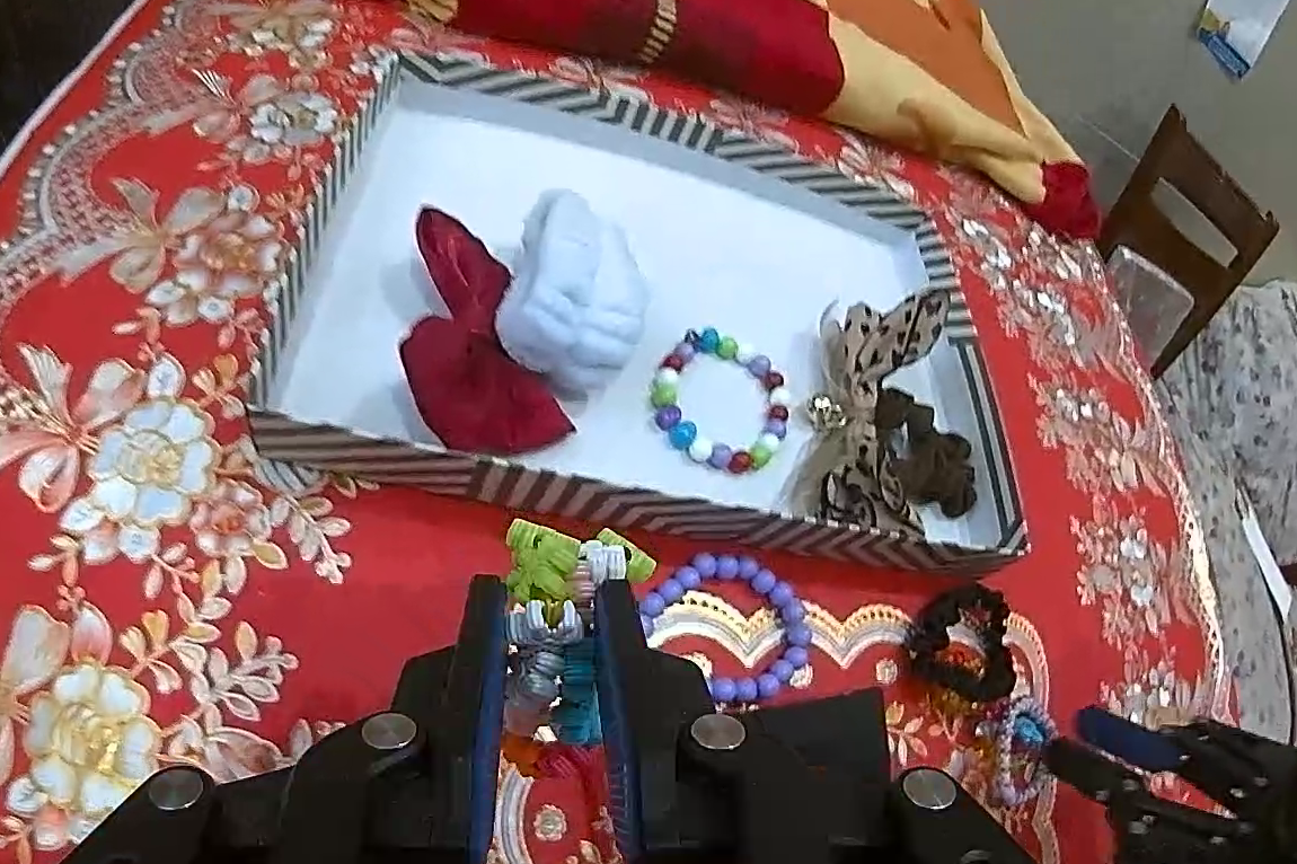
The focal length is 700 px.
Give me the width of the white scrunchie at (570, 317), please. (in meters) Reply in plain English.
From the image, the width of the white scrunchie at (570, 317) is estimated at 0.051m.

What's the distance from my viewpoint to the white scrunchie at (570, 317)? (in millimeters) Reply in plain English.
Seen from the camera, the white scrunchie at (570, 317) lies at a depth of 247mm.

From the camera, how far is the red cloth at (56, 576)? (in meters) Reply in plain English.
Relative to the camera, the red cloth at (56, 576) sits at a depth of 0.197m.

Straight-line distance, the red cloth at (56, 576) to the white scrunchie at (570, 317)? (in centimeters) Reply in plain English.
The distance from the red cloth at (56, 576) to the white scrunchie at (570, 317) is 20.8cm.

